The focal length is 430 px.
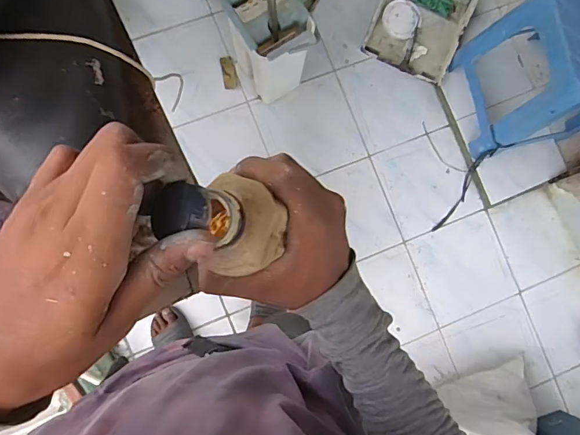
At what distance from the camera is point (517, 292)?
53.85 inches

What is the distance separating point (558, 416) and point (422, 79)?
43.23 inches

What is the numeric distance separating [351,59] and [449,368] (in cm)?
104.1

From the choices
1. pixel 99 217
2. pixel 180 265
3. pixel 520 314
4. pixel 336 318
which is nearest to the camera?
pixel 99 217

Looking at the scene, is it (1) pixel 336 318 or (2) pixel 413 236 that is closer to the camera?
(1) pixel 336 318

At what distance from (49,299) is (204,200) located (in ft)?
0.253

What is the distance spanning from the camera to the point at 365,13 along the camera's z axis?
138.8cm

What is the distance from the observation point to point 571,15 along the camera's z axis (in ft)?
3.261

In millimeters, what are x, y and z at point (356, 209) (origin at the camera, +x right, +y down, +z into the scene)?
(220, -25, 1413)

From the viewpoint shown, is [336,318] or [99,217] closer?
[99,217]

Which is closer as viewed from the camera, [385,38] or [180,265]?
[180,265]

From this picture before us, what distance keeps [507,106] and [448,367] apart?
35.25 inches

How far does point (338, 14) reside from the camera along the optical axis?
1463 millimetres

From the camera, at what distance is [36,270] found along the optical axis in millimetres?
186

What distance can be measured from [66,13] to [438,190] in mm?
1148

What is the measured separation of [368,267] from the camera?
1396 mm

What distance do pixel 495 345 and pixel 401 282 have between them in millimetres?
356

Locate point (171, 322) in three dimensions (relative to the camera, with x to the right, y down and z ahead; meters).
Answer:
(-0.347, 0.311, 1.307)

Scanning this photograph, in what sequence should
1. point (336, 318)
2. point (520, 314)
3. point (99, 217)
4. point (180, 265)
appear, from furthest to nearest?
point (520, 314)
point (336, 318)
point (180, 265)
point (99, 217)

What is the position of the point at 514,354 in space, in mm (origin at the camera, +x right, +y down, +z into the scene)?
(708, 432, 1316)

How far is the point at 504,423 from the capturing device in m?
1.148

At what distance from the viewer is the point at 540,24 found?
3.476ft

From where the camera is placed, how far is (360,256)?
1.403 metres
